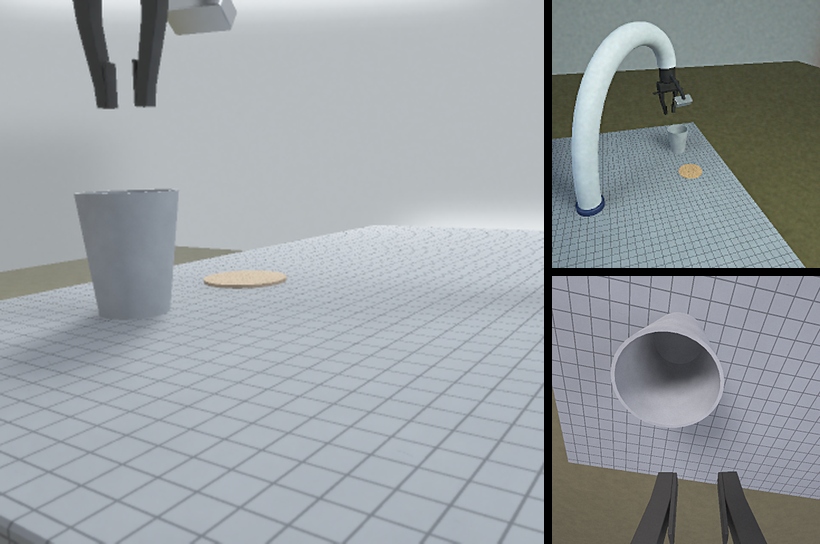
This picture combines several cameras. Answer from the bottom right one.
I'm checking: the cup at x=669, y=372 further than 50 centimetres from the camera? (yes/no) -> no
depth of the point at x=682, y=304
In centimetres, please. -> 24.4 centimetres
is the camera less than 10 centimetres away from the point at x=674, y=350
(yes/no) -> no
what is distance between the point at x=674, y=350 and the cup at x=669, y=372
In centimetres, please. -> 3.0 centimetres
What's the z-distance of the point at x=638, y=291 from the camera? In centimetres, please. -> 23.9 centimetres
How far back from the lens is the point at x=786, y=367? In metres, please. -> 0.280 metres
